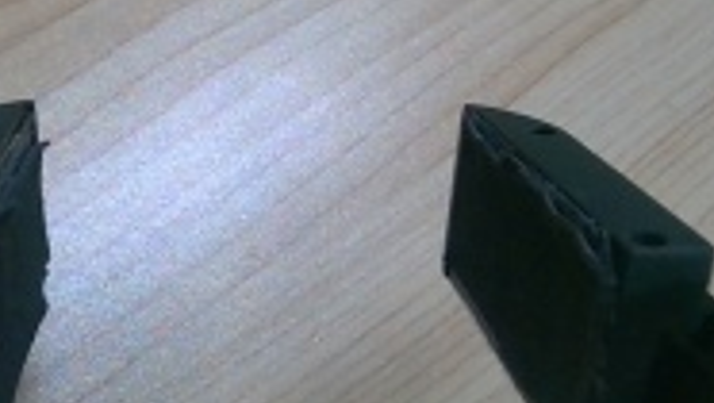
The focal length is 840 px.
How far is the surface at <389, 209> from me, looking through this camera in m? -> 0.155 m
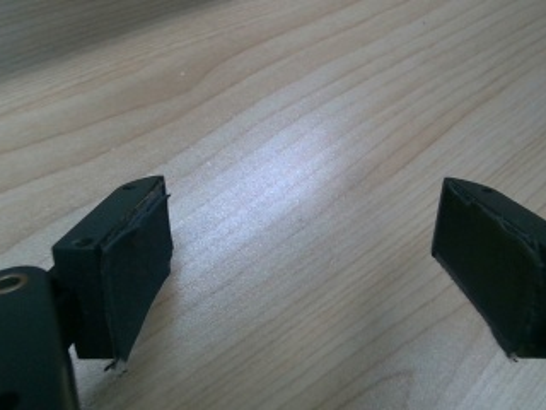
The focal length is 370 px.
How far is the surface at <434, 204> from me, looking through this camera in m? -> 0.138 m
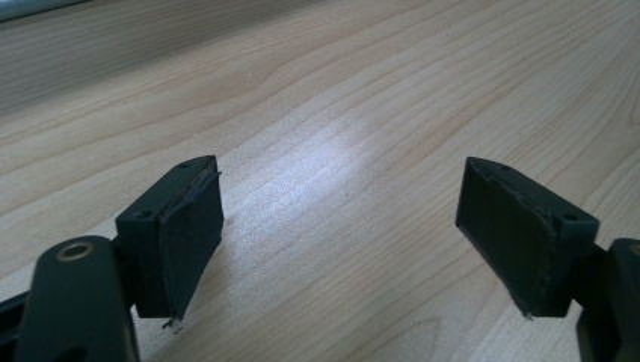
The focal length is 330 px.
How far is the surface at <467, 73> from me, looking through this camera in m? -> 0.182 m
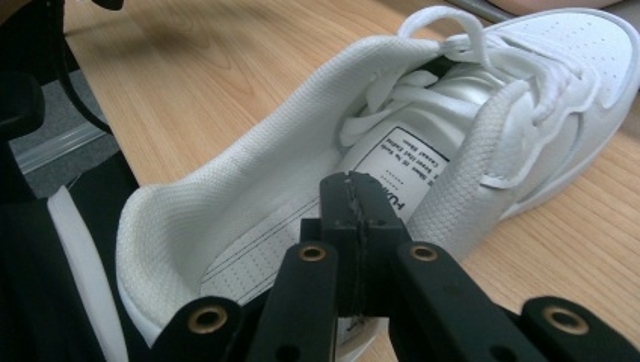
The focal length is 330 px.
How far is the surface at <598, 237> from me, looking through this camera in m? -> 0.168 m
